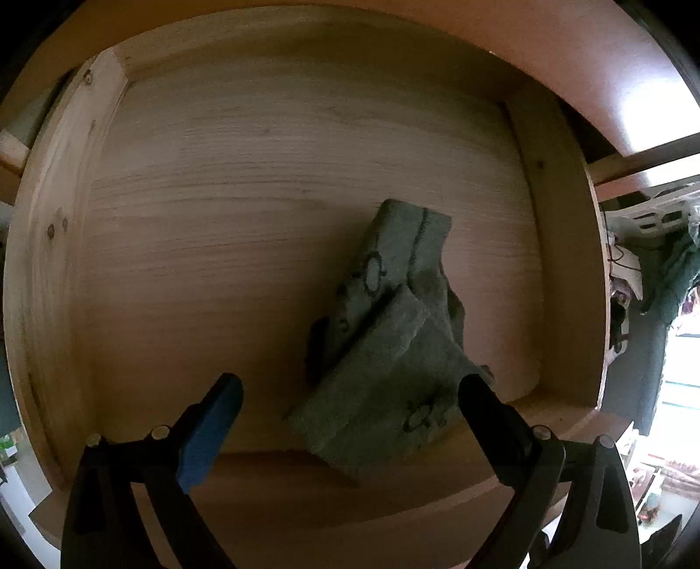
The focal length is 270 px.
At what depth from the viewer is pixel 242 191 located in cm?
13.1

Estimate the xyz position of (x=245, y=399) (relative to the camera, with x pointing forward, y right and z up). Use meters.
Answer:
(0.132, -0.056, -0.054)

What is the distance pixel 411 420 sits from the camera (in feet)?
0.367

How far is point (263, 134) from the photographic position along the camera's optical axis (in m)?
0.133

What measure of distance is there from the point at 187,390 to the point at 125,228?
0.101 metres

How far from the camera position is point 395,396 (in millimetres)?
109

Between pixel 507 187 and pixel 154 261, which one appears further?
pixel 507 187

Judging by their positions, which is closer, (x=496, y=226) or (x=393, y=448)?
(x=393, y=448)

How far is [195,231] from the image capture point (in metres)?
0.125

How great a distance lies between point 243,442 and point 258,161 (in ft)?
0.529

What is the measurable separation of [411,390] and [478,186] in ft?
0.493

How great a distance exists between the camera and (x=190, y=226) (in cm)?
12.4

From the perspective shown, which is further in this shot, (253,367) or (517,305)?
(517,305)

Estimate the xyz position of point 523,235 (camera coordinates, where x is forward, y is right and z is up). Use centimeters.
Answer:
(17.5, 13.7, 5.1)

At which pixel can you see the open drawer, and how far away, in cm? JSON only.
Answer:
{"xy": [565, 245], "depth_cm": 15.3}

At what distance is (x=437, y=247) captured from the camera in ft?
0.412

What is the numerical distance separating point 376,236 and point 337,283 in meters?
0.041

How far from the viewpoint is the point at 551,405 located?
5.96 inches
